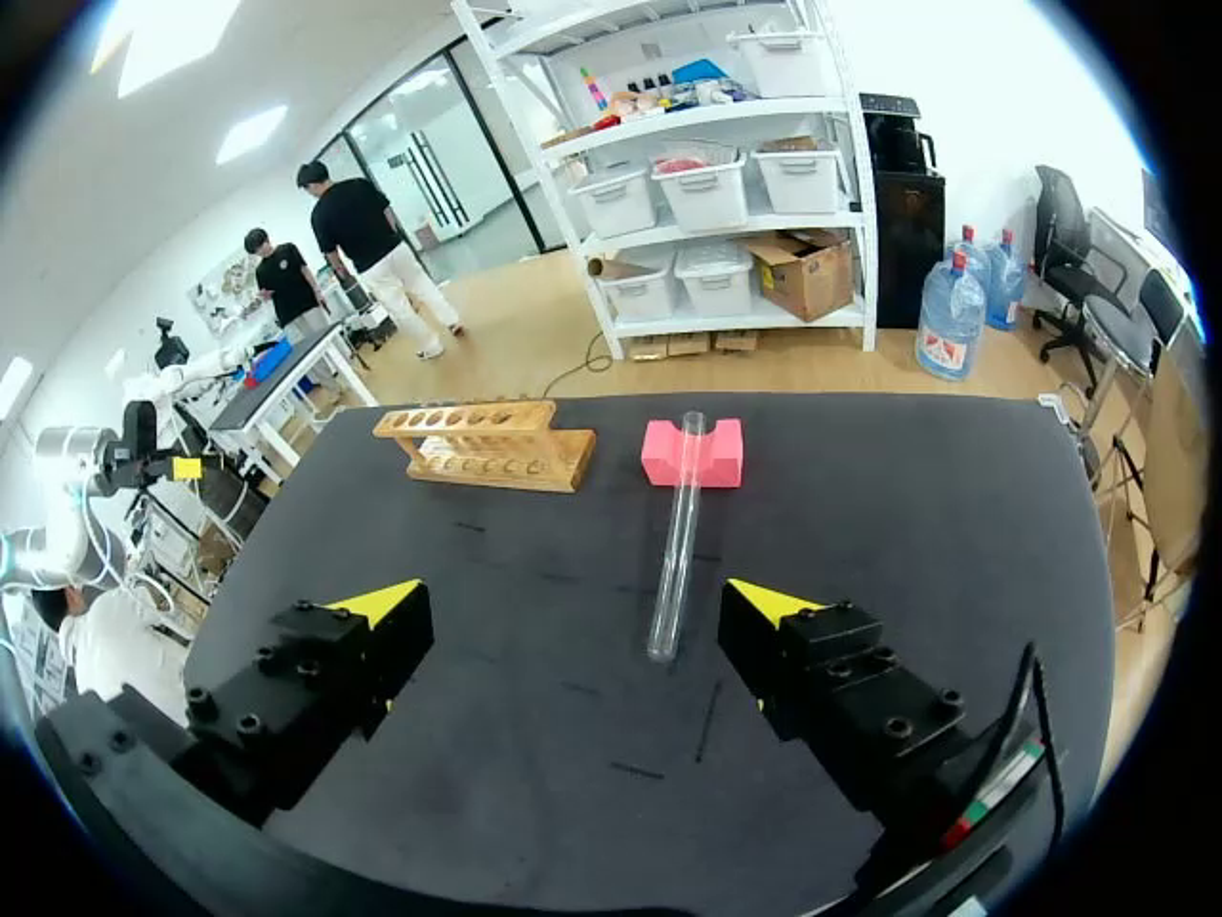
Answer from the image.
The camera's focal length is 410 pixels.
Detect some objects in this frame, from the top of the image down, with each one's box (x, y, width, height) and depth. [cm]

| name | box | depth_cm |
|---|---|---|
| white plastic bin | [752, 149, 92, 65] | 95.8 |
| white plastic bin | [651, 155, 97, 76] | 106.1 |
| white plastic bin | [569, 164, 88, 75] | 125.7 |
| white metal shelf | [580, 183, 285, 73] | 110.1 |
| cardboard box | [745, 229, 108, 92] | 117.4 |
| white plastic bin | [674, 241, 78, 76] | 136.4 |
| white plastic bin | [598, 250, 78, 71] | 155.0 |
| white metal shelf | [615, 290, 250, 48] | 141.6 |
| cardboard box | [714, 331, 44, 21] | 159.0 |
| cardboard box | [668, 332, 42, 25] | 167.0 |
| wooden test tube rack | [374, 401, 222, 92] | 42.2 |
| pink block | [642, 418, 101, 69] | 30.2 |

